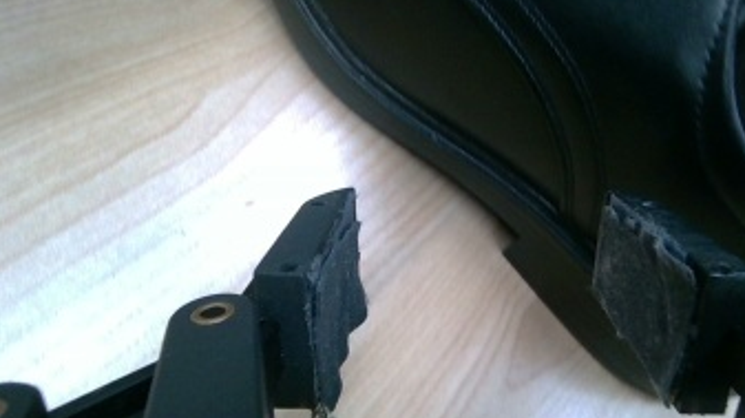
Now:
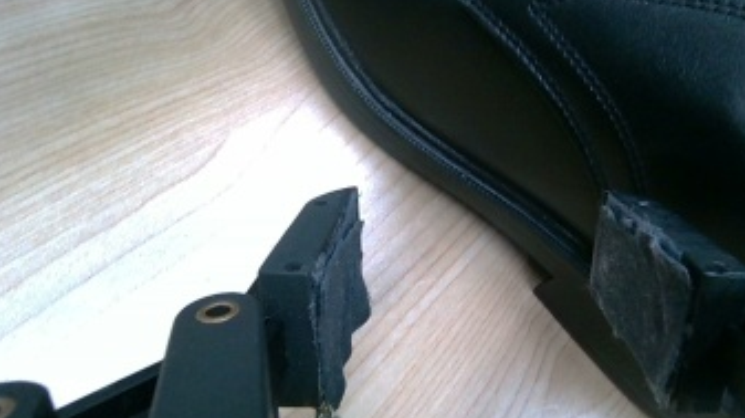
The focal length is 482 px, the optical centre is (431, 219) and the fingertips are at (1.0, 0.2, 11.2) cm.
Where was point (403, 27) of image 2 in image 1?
out of view
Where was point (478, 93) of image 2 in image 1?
[447, 54]
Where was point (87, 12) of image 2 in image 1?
out of view
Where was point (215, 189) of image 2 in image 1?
[190, 146]
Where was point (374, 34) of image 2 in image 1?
out of view
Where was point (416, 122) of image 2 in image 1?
[389, 85]
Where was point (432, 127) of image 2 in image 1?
[403, 89]
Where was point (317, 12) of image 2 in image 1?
out of view
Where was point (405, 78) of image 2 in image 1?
[378, 41]
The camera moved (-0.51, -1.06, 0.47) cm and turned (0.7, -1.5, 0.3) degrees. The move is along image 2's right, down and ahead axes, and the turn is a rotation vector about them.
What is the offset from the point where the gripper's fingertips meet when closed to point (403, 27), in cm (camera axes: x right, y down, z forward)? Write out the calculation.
Same point in image 1: out of view, so can't triangulate
Depth: about 13.3 cm
Right of the camera = (x - centre x) * depth / focal length = (403 - 431) * 13.3 / 482 = -0.8 cm
Down from the camera = (y - centre y) * depth / focal length = (27 - 219) * 13.3 / 482 = -5.3 cm
Offset = (right, down, depth) - fingertips = (-0.8, -5.3, 13.3) - (1.0, 0.2, 11.2) = (-1.8, -5.5, 2.1) cm
Between the fingers? no
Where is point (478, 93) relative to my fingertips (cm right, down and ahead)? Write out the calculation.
Same point in image 1: (447, 54)
Lens distortion: small
Corrected for the turn = (447, 54) rotated by (-0.7, 1.5, -0.3) degrees = (459, 60)
Parallax in y = 60 - 93 = -33 px
Pixels from centre = 60 - 219 = -159 px
Depth = (focal length * move down - pixels from centre * move ahead) / parallax = (482 * (-1.06) - (-159) * 0.47) / (-33) = (-510.92 - (-74.73)) / (-33) = -436.19 / (-33) = 13.2 cm
Right of the camera = (x - centre x) * depth / focal length = (478 - 431) * 13.2 / 482 = 1.3 cm
Down from the camera = (y - centre y) * depth / focal length = (93 - 219) * 13.2 / 482 = -3.5 cm
Offset = (right, down, depth) - fingertips = (1.3, -3.5, 13.2) - (1.0, 0.2, 11.2) = (0.3, -3.7, 2.0) cm
Between the fingers? no
